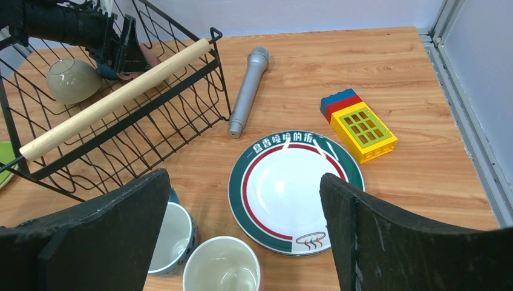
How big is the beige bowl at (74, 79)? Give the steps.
Real size ≈ 10.1 cm
Opposite edges: (62, 59), (84, 99)
Size in pixels = sqrt((84 - 62)^2 + (99 - 59)^2) = 46 px
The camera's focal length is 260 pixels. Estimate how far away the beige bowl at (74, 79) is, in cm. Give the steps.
Depth = focal length * real size / size in pixels = 260 * 10.1 / 46 = 57.1 cm
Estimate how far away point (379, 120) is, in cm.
43.6
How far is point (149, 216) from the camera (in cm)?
12.1
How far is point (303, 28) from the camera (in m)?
0.669
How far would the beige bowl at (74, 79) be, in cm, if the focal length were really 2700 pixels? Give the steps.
Depth = focal length * real size / size in pixels = 2700 * 10.1 / 46 = 592.8 cm
